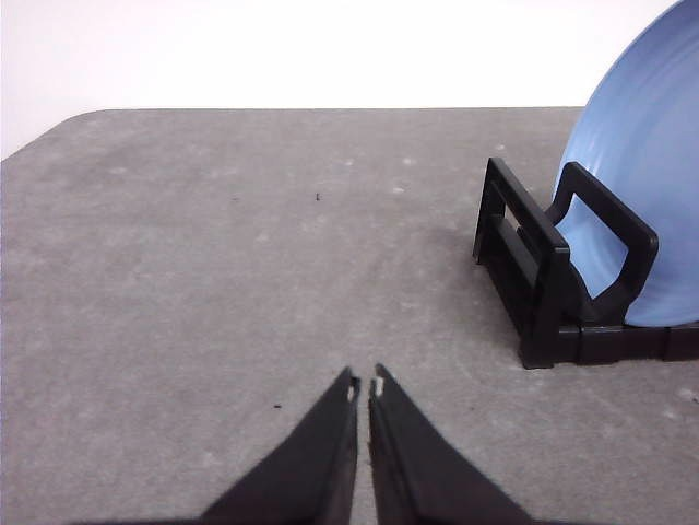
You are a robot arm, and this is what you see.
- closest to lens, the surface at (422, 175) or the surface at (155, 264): surface at (155, 264)
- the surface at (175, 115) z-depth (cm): 67.7
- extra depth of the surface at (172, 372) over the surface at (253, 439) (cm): 3.7
